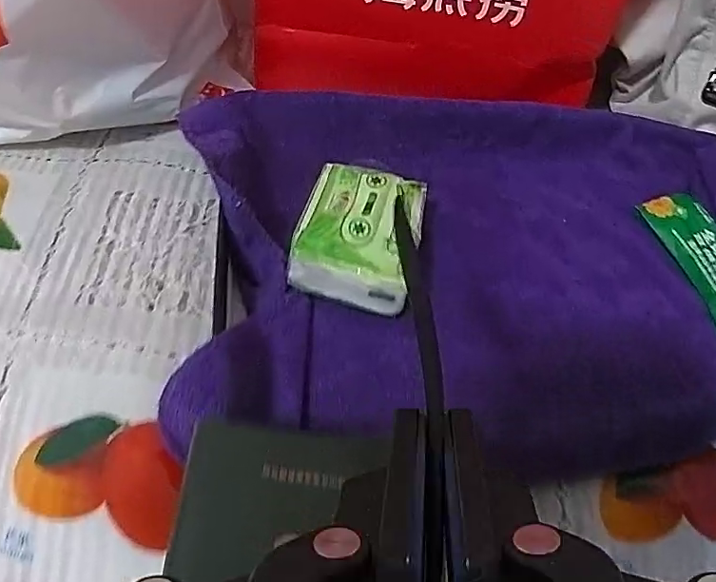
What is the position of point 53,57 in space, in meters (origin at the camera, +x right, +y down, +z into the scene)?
(-0.160, -0.117, 0.254)

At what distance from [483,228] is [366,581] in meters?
0.257

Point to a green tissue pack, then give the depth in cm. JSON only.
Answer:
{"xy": [358, 241], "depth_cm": 25.3}

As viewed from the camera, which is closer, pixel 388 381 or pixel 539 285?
pixel 388 381

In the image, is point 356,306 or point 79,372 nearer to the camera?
point 79,372

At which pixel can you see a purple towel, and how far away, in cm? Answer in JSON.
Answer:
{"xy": [534, 274], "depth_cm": 29.6}

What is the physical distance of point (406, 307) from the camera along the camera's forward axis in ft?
0.888

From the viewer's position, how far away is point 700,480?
233 millimetres

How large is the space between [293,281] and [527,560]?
20.0 centimetres

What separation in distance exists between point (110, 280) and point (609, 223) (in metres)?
0.279

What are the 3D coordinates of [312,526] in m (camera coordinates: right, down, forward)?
(-0.014, 0.064, 0.150)

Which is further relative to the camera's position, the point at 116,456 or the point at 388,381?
the point at 388,381

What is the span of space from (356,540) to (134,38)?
11.25 inches

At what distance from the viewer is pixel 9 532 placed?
187 millimetres

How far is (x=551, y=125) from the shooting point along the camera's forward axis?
0.339 meters

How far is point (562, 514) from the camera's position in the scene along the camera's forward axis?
0.220 m

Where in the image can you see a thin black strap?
(425, 321)

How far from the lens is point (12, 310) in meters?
0.247

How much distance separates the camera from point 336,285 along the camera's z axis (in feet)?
0.835

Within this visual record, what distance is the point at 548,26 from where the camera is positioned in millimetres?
316
